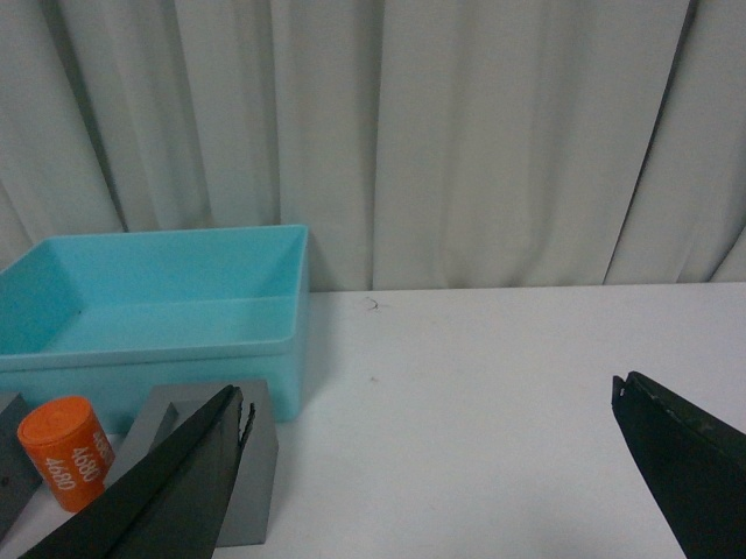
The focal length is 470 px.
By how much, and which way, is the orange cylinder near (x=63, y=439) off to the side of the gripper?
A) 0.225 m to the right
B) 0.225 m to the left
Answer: B)
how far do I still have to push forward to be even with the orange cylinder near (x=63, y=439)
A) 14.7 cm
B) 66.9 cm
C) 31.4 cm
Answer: A)
